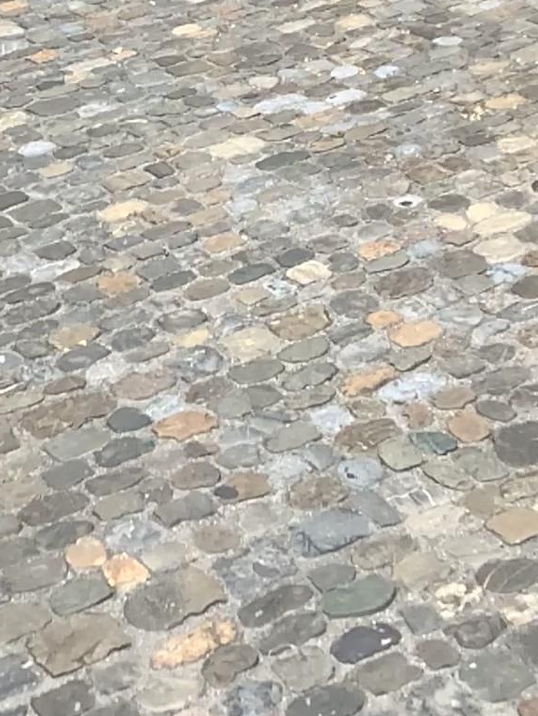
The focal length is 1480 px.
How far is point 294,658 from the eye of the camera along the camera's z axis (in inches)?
89.0

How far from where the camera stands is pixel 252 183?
3.74 meters

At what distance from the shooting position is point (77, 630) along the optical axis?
232cm

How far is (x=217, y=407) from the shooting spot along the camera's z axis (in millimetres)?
2862

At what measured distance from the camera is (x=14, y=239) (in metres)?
3.50

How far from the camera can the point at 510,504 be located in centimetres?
257

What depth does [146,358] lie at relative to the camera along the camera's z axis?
3021 millimetres

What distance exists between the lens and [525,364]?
9.70 ft

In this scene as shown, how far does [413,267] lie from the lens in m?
3.33
